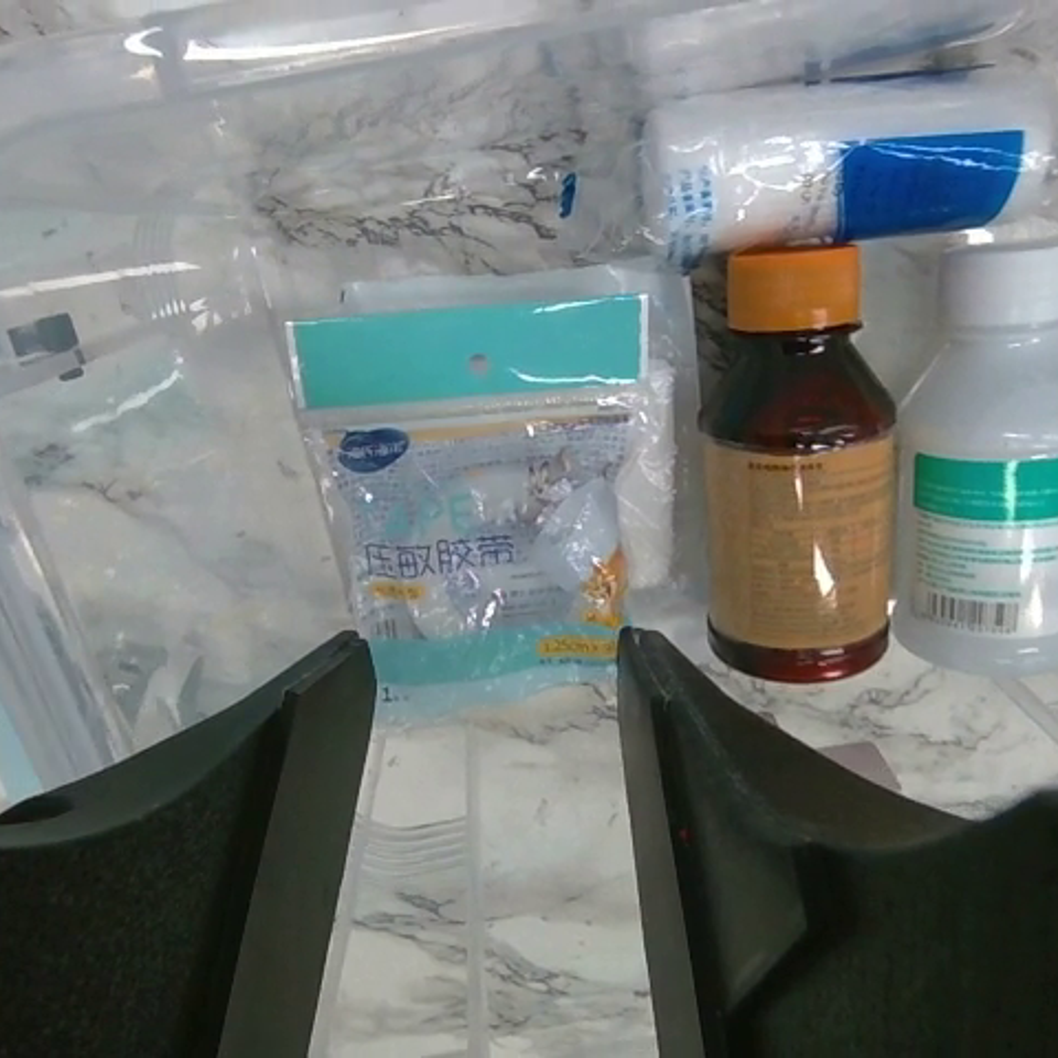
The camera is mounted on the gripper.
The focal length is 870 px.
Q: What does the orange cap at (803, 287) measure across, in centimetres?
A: About 1.6 centimetres.
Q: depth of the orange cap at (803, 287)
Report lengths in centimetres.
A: About 18.1 centimetres.
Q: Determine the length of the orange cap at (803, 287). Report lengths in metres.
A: About 0.027 metres.
